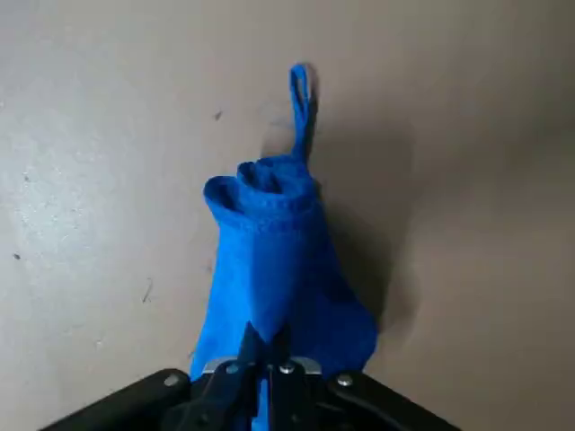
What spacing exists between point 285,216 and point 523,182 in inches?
5.84

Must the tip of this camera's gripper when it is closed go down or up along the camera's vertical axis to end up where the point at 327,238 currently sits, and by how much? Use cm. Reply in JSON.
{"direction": "up", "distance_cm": 4.3}

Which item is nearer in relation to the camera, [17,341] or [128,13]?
[128,13]

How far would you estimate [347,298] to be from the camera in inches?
7.76

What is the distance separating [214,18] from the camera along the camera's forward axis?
0.171 m

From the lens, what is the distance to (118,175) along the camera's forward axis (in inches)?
7.90

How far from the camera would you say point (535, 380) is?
9.92 inches

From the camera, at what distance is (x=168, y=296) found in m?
0.230

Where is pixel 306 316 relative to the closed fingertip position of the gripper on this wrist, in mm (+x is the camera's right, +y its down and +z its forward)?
(17, -9, 4)

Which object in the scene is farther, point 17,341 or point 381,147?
point 17,341

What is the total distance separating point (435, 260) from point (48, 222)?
0.792 ft

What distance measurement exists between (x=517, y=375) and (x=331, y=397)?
0.225 metres

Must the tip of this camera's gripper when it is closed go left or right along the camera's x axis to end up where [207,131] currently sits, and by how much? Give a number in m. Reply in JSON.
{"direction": "left", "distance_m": 0.036}

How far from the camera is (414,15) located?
16.9cm

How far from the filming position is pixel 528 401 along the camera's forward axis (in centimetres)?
26.0

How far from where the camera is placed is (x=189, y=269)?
0.222m

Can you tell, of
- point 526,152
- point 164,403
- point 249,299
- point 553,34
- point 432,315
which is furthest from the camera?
point 432,315

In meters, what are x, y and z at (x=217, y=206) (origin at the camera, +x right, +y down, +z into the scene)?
(-0.030, -0.005, 0.148)

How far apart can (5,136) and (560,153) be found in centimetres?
31.0

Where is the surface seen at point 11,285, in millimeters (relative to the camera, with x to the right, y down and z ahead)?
(-185, 46, 231)

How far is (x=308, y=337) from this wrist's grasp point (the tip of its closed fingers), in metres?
0.018

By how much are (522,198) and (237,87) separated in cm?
17.4

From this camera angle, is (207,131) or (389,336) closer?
(207,131)

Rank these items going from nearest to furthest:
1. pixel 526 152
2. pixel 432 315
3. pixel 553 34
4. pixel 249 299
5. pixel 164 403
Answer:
1. pixel 164 403
2. pixel 249 299
3. pixel 553 34
4. pixel 526 152
5. pixel 432 315

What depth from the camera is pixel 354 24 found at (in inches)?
6.72

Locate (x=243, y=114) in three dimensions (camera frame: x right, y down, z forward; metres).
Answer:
(-0.024, -0.055, 0.187)

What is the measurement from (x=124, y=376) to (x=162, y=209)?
142 millimetres
